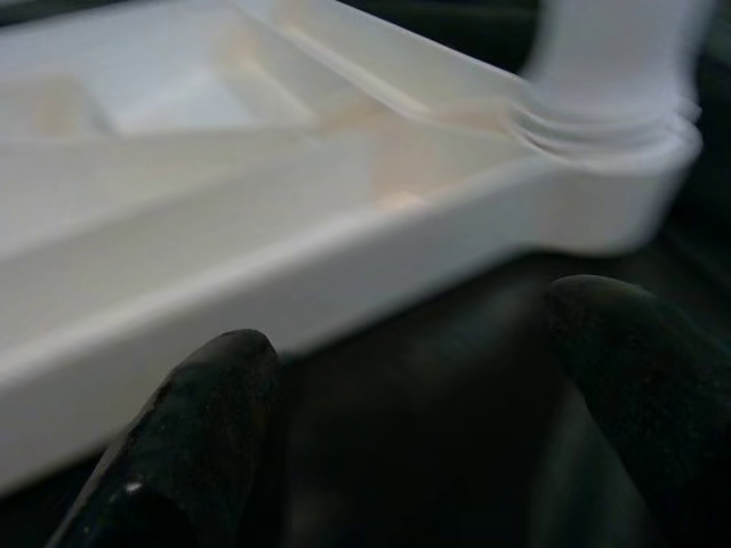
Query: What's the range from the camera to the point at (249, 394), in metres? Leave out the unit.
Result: 0.082
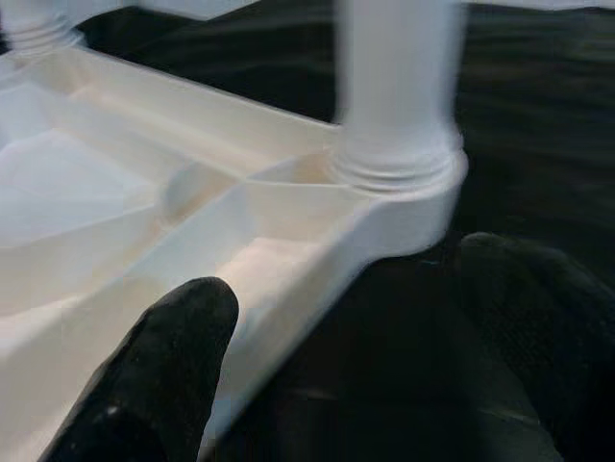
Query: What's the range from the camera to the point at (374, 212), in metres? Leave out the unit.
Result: 0.154
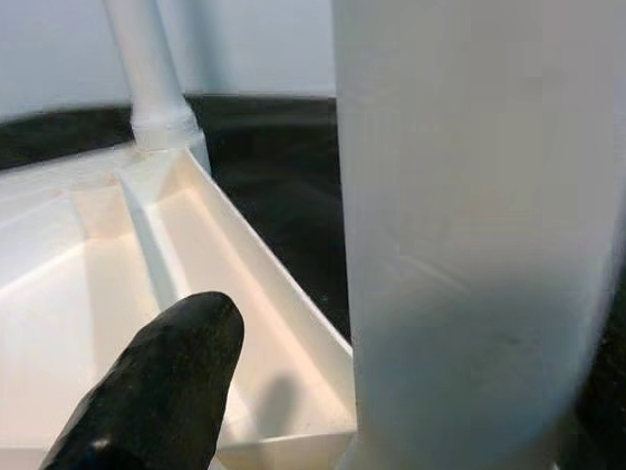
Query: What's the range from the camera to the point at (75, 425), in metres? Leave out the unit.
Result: 0.062
